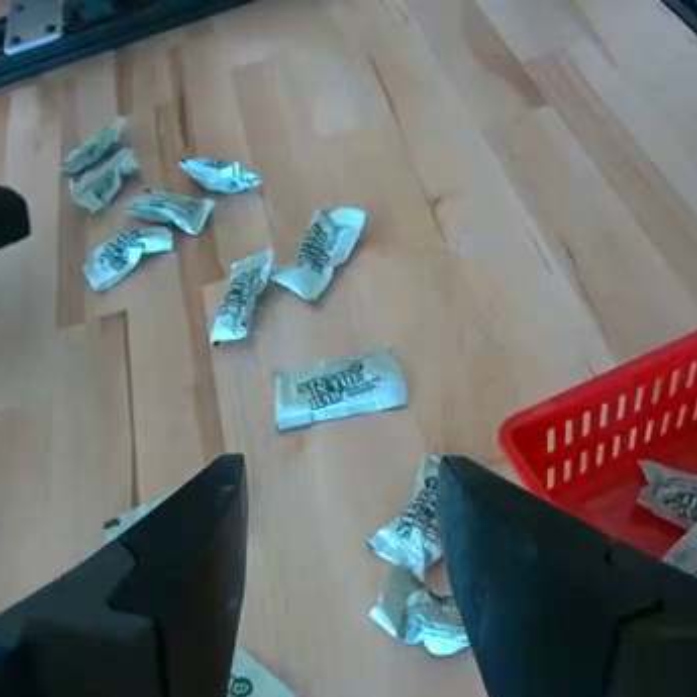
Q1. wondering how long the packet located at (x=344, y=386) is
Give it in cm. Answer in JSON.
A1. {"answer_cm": 6.1}

